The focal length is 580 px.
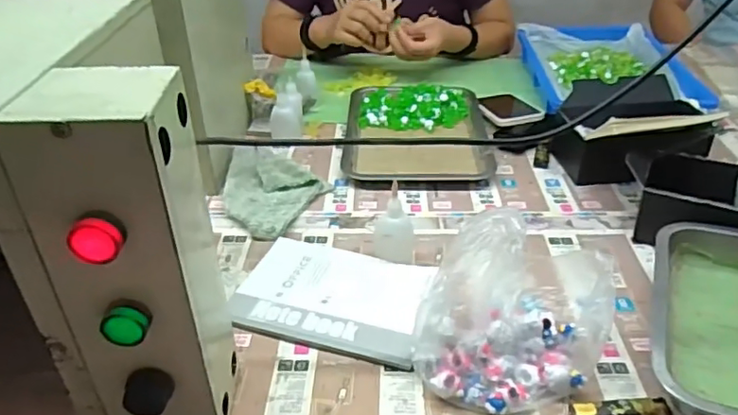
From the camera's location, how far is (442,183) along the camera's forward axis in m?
0.77

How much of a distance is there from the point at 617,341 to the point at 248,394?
1.109 feet

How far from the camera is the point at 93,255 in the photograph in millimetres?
329

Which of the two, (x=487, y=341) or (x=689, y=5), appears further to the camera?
(x=689, y=5)

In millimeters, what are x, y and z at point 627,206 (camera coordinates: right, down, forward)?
(325, -1, 726)

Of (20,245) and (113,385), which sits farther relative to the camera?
(113,385)

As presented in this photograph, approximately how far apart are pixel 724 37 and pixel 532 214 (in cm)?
86.9

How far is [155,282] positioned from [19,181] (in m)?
0.09

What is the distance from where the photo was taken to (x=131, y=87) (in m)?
0.34

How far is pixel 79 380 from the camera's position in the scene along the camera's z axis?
0.40 metres

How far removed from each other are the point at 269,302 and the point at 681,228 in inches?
16.49

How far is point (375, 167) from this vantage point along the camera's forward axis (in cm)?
81.5

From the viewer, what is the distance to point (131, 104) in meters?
0.32

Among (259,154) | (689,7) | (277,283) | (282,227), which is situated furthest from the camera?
(689,7)

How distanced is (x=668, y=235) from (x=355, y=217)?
1.121 ft

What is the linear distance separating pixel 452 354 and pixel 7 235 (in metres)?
0.34

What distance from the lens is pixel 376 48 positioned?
1.14 meters

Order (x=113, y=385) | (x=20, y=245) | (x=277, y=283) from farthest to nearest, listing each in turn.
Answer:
(x=277, y=283), (x=113, y=385), (x=20, y=245)

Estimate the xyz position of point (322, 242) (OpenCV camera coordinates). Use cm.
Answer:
(-5.3, 4.0, 66.7)

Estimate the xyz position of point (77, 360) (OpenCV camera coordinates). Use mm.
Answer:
(-196, 103, 395)

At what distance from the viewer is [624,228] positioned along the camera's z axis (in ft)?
2.23

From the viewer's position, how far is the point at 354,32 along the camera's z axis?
3.171ft

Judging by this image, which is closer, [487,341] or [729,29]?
[487,341]
